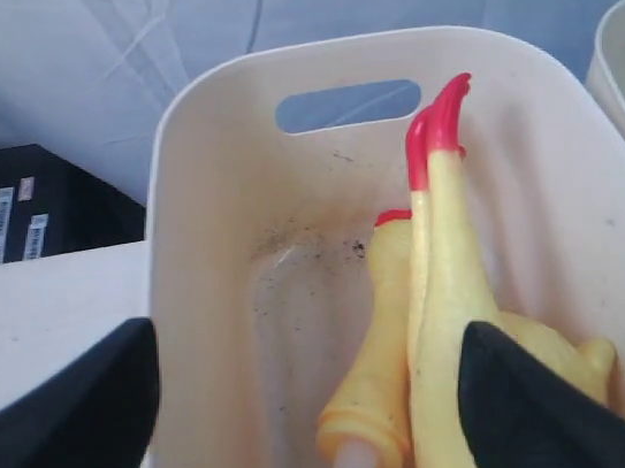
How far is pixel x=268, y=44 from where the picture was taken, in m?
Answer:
Pixel x=268, y=44 sits about 0.43 metres away.
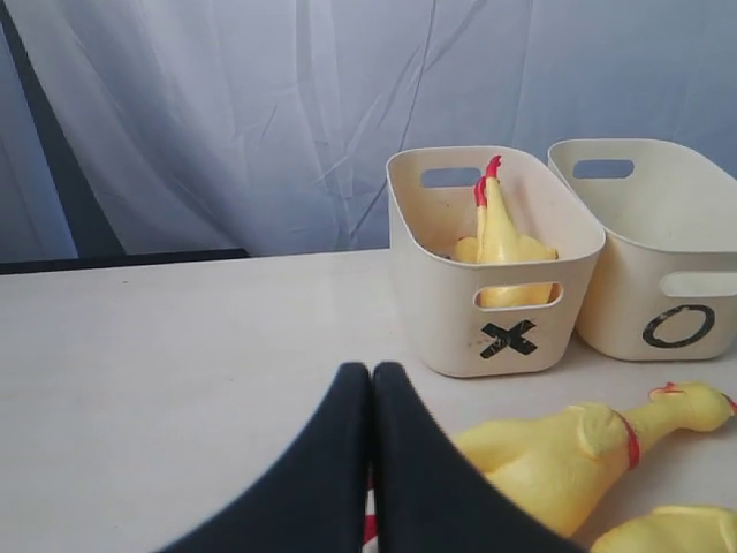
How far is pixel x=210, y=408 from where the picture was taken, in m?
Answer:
Pixel x=210, y=408 sits about 0.52 metres away.
